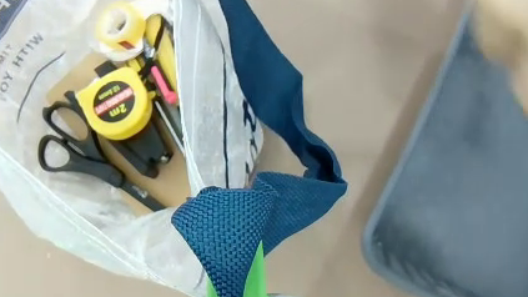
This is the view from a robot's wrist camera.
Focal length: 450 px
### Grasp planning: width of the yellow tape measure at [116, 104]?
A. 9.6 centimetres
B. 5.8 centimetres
B.

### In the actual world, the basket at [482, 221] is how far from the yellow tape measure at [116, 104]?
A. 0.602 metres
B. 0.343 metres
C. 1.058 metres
B.

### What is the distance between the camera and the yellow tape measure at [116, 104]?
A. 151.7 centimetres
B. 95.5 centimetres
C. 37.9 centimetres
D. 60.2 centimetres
C.

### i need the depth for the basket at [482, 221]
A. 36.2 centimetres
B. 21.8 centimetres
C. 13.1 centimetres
A.

